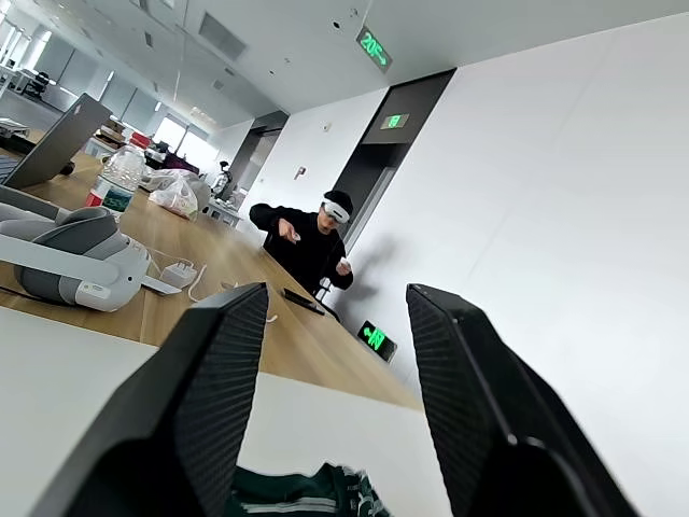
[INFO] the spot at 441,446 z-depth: 7.2 cm
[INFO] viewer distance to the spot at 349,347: 87.3 cm
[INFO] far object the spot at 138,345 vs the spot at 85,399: the spot at 138,345
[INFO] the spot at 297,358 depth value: 61.9 cm
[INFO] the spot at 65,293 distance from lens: 36.5 cm
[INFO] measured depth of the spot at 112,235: 41.2 cm
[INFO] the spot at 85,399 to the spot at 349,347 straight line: 64.4 cm
